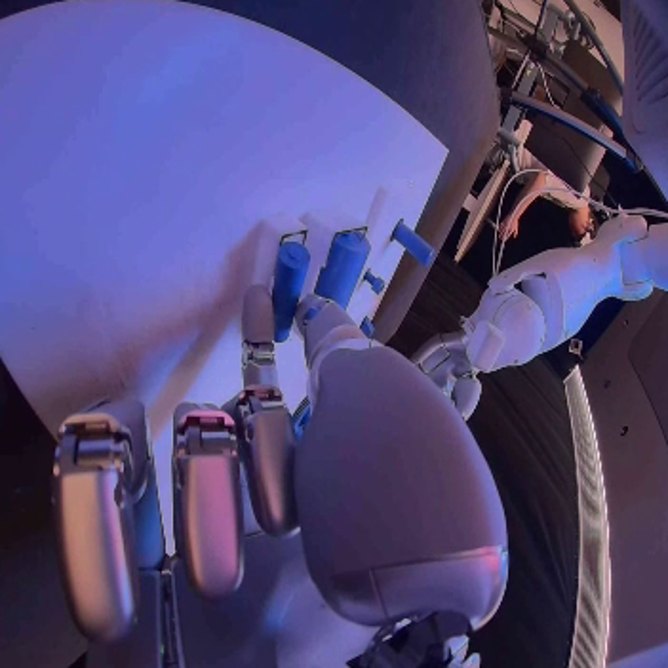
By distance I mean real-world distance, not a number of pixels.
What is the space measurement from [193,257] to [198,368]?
5.8 centimetres

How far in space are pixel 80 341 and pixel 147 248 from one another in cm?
3.8

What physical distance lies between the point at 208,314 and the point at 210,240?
0.033m

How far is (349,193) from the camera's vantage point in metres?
0.165

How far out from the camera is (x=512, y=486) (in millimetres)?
1073

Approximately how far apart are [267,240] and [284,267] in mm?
21

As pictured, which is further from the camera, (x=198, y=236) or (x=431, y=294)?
(x=431, y=294)

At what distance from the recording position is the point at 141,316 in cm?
8.6

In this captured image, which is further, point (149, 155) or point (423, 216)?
point (423, 216)

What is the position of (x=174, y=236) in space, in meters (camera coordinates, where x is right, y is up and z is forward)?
(-0.060, 0.032, 0.084)

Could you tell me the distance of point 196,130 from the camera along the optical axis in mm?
71

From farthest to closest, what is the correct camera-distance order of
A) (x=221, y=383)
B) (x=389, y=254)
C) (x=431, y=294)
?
(x=431, y=294), (x=389, y=254), (x=221, y=383)

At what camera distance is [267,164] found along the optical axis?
10.4cm

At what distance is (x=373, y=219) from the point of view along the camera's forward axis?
0.212 meters

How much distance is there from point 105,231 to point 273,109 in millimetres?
74

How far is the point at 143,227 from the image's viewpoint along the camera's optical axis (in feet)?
0.235

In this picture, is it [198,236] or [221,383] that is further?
[221,383]

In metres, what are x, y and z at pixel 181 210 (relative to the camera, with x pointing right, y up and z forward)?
(-0.055, 0.039, 0.082)

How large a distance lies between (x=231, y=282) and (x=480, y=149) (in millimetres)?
559

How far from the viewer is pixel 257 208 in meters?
0.112

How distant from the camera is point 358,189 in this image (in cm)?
17.2

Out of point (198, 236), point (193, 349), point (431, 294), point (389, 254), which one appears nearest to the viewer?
point (198, 236)

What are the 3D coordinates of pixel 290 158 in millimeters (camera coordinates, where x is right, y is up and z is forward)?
(-19, 68, 112)
